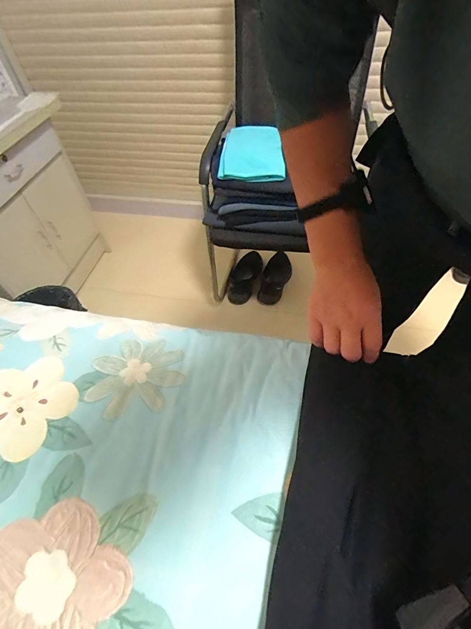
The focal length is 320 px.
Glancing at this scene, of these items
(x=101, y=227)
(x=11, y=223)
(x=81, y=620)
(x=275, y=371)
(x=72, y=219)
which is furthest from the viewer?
(x=101, y=227)

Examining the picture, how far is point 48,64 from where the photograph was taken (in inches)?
53.95

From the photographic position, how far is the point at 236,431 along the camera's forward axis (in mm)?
460

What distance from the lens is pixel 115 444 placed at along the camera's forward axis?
0.461 metres

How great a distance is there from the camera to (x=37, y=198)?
1140 mm

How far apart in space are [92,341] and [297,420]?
391mm

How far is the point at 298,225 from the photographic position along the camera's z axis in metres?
0.929

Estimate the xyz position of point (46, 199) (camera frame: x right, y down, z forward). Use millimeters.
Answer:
(-699, -424, 1178)

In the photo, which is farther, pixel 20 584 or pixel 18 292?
pixel 18 292

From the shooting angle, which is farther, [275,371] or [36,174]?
[36,174]

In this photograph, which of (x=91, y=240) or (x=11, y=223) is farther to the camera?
(x=91, y=240)

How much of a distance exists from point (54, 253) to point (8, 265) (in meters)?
0.195

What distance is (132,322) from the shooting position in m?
0.637

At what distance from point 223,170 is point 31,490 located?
81.9cm

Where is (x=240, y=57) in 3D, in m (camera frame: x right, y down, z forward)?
(0.017, -0.822, 1.019)

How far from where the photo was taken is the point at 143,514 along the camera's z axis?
40.8 centimetres

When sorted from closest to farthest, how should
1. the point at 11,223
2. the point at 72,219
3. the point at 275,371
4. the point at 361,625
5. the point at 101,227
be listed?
the point at 361,625
the point at 275,371
the point at 11,223
the point at 72,219
the point at 101,227

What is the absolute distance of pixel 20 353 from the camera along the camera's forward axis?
569 millimetres

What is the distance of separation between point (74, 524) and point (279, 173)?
879 mm

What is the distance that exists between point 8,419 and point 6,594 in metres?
0.222

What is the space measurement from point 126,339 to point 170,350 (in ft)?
0.295

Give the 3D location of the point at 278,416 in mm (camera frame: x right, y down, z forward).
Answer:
(64, 150, 469)

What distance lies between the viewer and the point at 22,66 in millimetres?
1267
